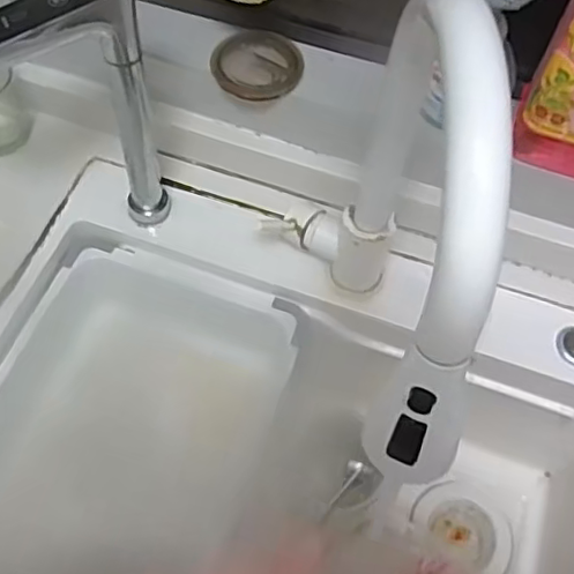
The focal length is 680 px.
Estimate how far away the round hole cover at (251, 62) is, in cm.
62.6
